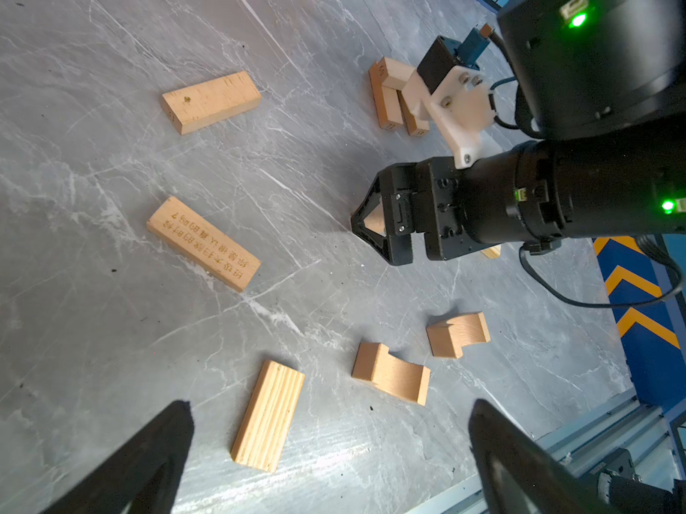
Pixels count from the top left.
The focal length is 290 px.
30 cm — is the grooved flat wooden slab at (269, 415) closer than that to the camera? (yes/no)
Yes
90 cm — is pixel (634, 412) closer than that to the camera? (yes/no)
Yes
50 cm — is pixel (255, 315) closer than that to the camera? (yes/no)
Yes
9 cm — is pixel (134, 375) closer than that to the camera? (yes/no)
No
